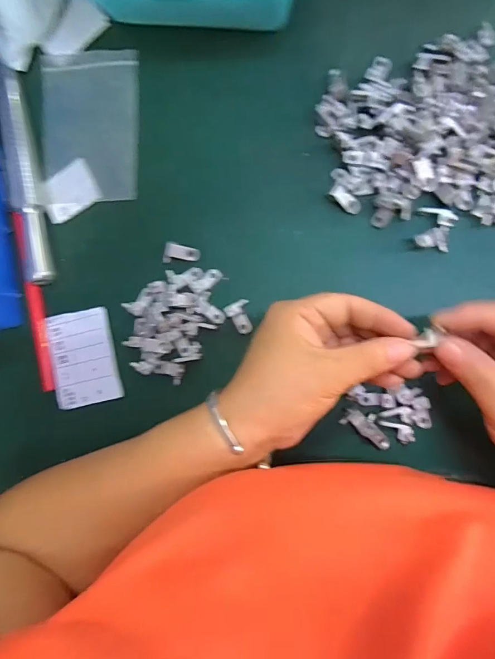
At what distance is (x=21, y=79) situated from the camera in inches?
12.91

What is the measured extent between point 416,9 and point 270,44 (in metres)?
0.110

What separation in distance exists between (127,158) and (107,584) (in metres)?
0.297

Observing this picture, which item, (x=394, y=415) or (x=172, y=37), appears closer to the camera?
(x=394, y=415)

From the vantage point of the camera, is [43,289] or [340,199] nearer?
[340,199]

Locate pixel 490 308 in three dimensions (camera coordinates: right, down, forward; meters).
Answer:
(0.130, -0.011, 0.213)

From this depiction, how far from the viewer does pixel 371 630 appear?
0.147 metres

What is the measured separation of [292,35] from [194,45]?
7.8 centimetres

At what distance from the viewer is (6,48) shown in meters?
0.314

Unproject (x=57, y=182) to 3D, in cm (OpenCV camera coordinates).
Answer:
(-15.7, -12.2, 32.8)

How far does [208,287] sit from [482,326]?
18.7 centimetres

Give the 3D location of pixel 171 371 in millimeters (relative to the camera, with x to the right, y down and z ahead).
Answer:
(-60, 33, 312)

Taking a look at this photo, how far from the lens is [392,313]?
0.763 feet

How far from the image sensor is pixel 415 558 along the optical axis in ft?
0.580

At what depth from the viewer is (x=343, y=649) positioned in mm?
142

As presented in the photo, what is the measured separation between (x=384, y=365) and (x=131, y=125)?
27.5 cm

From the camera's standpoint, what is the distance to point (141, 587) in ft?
0.521

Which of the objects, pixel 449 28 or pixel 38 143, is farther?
pixel 38 143

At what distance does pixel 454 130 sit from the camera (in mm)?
269

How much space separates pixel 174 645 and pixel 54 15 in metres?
0.419

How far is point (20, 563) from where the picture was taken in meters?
0.221
